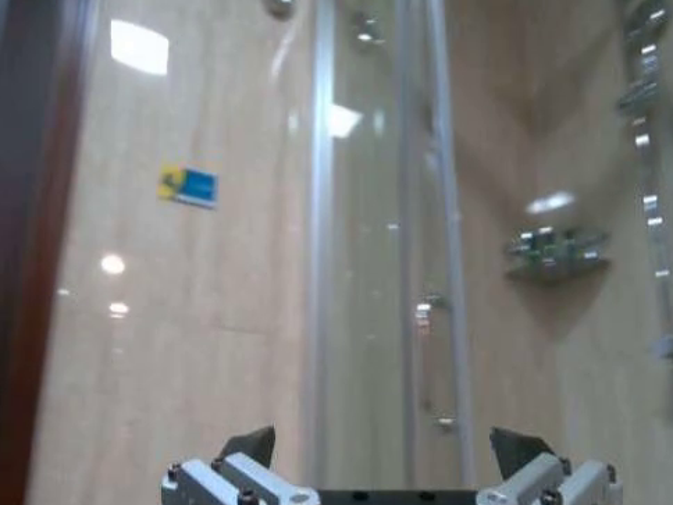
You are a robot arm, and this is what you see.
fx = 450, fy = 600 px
Work out how far the surface at column 200, row 362 is from the surface at column 583, row 263. Measure in centimetres. Digits only.
Answer:
112.4
Work out how far the surface at column 249, row 216 is from the surface at column 633, row 323. Measure in centimetres. Digits only.
Answer:
107.6
Work out how far the surface at column 342, row 152 is from the surface at column 277, row 301. Measure in centimetres. Digits only.
Answer:
35.4
Quick one: depth of the surface at column 277, row 301, in centimetres? Digits only.
Answer:
113.2
depth from camera for the surface at column 342, row 152
Measure in centimetres. Digits only.
Answer:
124.3
please estimate depth for the surface at column 633, row 323
Measure in centimetres. Digits only.
Answer:
121.5
Is the surface at column 200, row 362 more than 240 centimetres from where the picture was taken? (Y/N)
Answer:
N
